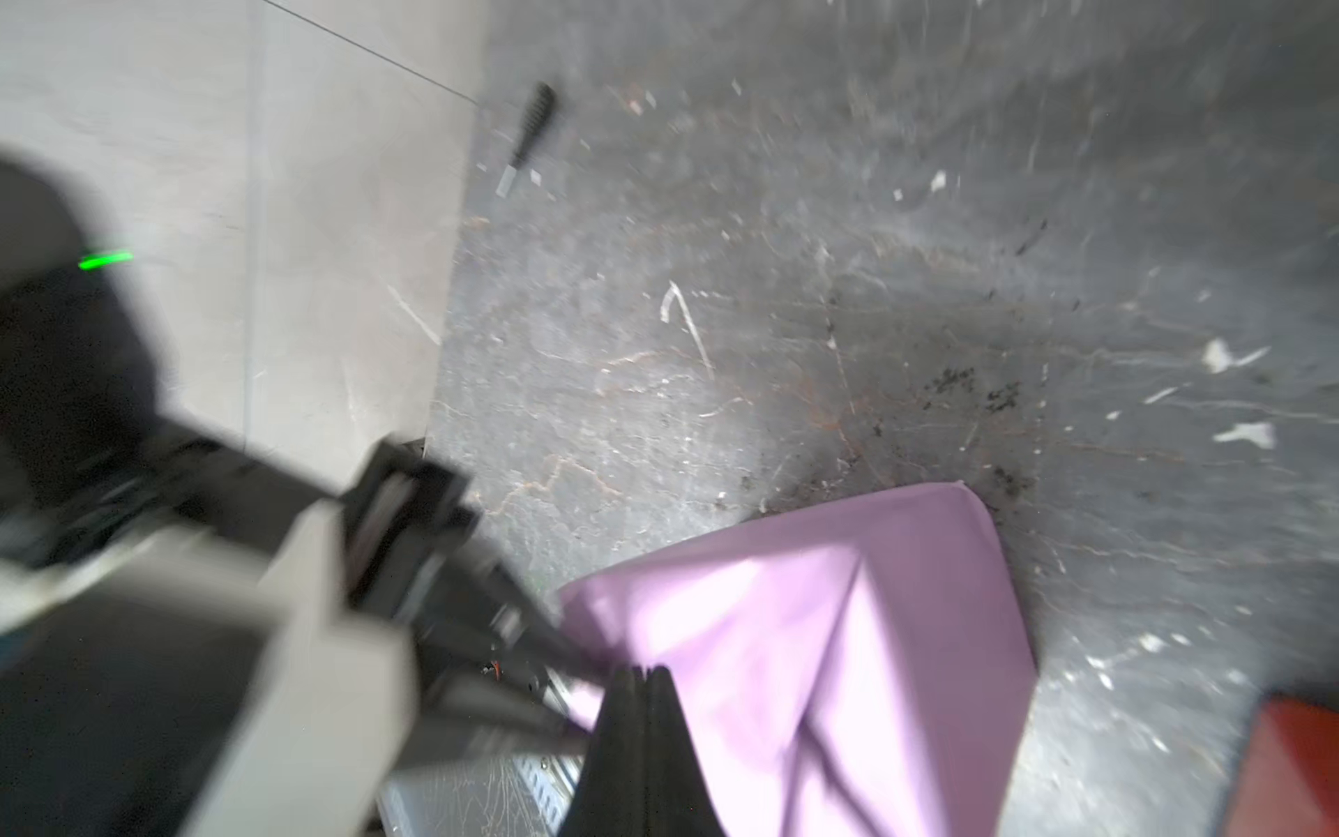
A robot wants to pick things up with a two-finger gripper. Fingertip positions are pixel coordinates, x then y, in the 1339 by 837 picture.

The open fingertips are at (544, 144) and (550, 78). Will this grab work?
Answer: Yes

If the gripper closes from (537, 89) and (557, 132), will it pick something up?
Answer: Yes

